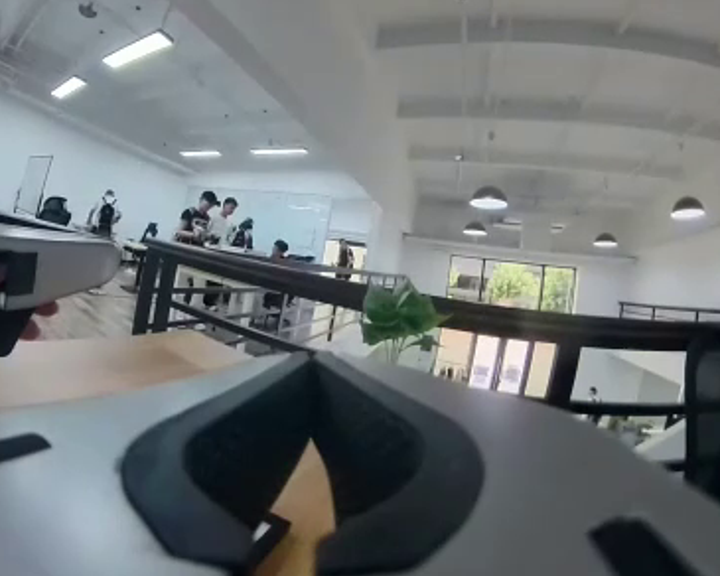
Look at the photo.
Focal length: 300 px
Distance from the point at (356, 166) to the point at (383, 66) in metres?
I'd say 1.46 m.
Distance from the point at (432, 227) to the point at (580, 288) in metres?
I'd say 3.17 m.
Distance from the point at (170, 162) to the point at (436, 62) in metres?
I'd say 5.50 m.
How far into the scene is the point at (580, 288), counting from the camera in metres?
The point at (580, 288) sits about 5.39 m away.
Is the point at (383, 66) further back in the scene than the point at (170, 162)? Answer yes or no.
no
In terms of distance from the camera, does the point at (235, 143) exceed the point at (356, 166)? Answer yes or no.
yes
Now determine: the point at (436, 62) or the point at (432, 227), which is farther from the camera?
the point at (432, 227)
